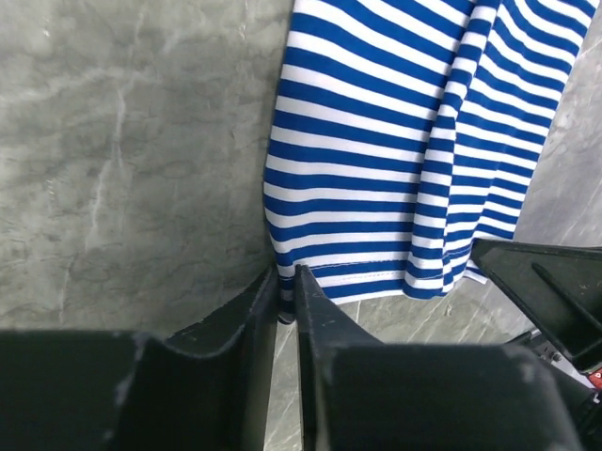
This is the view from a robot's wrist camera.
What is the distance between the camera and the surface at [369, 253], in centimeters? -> 16.8
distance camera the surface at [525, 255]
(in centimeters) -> 21.6
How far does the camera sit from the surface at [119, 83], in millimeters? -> 97
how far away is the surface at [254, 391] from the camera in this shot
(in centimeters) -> 8.2
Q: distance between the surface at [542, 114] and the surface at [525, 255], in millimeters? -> 81
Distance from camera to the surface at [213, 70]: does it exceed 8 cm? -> Yes.
